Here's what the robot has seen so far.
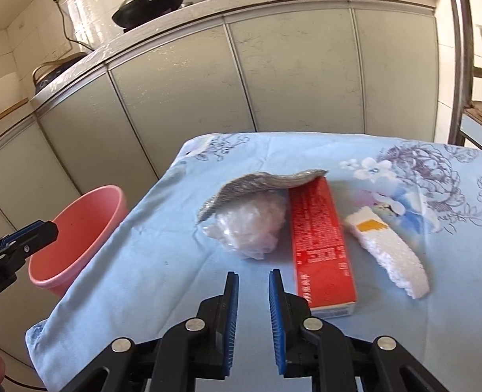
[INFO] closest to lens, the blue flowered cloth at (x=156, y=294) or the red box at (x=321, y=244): The red box.
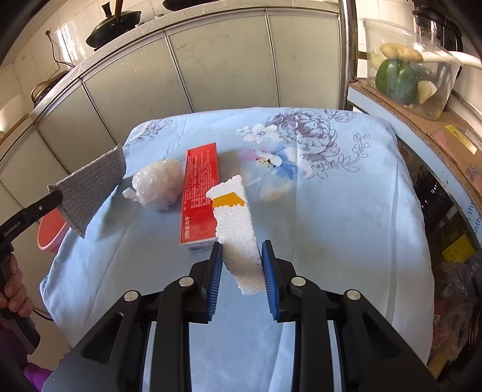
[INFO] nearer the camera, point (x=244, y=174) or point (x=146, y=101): Point (x=244, y=174).
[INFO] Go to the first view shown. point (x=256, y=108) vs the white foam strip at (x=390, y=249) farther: Point (x=256, y=108).
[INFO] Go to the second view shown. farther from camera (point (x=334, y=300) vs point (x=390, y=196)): Point (x=390, y=196).
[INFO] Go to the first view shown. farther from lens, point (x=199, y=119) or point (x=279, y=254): Point (x=199, y=119).
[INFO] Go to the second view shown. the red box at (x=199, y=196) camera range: 0.183 m.
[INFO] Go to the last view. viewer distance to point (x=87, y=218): 0.182 m.
